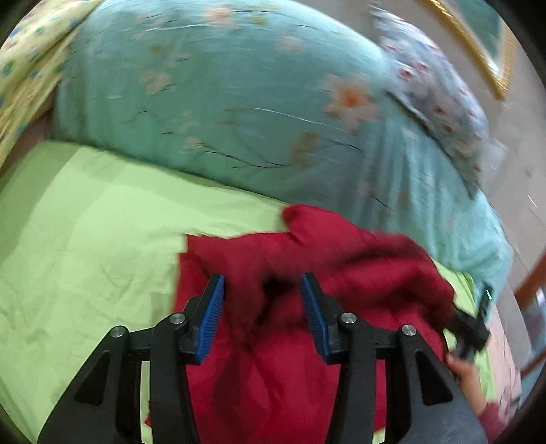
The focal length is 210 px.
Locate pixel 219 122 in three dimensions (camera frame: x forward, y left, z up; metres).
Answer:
(0.280, 0.063, 0.148)

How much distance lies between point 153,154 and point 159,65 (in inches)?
6.09

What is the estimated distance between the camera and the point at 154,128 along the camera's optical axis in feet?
0.93

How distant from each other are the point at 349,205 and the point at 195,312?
0.37 m

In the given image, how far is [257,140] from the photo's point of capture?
30.1 cm

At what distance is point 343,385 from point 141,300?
0.750ft

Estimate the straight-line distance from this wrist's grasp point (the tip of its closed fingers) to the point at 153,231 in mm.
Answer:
193

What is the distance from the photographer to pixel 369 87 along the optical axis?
0.805 ft

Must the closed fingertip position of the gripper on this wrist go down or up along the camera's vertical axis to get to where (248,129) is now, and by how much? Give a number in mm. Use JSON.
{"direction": "up", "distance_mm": 172}

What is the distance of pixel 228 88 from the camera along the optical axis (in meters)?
0.25

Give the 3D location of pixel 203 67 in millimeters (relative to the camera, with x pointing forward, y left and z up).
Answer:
(227, 82, 217)

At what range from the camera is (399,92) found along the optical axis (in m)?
0.25

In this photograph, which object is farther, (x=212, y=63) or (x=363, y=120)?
(x=363, y=120)

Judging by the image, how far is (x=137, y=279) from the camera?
0.21 metres

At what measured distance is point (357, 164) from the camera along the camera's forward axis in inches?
12.94

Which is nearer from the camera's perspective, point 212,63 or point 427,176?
point 212,63

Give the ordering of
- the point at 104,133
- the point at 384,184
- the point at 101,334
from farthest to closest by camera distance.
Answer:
the point at 384,184 → the point at 104,133 → the point at 101,334

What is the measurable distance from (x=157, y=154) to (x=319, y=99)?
275 millimetres

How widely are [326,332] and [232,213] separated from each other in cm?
27.3

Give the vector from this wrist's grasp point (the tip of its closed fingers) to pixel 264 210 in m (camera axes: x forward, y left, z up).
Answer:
(0.223, -0.003, 0.056)

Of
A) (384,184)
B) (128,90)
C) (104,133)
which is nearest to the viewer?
(128,90)

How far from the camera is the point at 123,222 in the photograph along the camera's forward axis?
0.797 ft

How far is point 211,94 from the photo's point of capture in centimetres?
25.3

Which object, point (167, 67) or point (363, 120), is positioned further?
point (363, 120)

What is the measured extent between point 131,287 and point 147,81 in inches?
11.49

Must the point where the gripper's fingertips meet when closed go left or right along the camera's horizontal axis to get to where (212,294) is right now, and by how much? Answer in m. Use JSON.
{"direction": "left", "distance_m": 0.024}

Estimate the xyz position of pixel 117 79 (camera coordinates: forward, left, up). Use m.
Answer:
(0.219, 0.236, 0.233)
